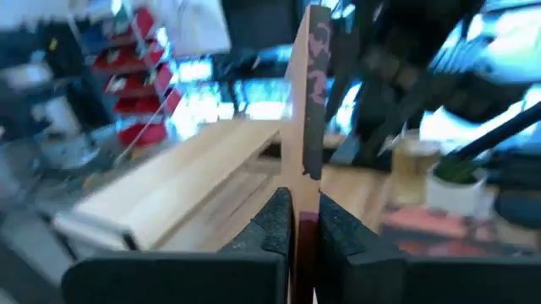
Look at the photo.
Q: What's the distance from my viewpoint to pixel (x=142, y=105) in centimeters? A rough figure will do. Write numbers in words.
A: three hundred sixty-one centimetres
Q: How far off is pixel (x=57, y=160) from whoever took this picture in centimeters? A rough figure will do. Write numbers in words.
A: three hundred twelve centimetres
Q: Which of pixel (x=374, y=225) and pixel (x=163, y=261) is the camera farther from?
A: pixel (x=374, y=225)
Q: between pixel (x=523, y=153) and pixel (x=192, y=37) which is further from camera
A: pixel (x=192, y=37)
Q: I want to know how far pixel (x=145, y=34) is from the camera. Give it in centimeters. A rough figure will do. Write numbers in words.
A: three hundred twenty-four centimetres
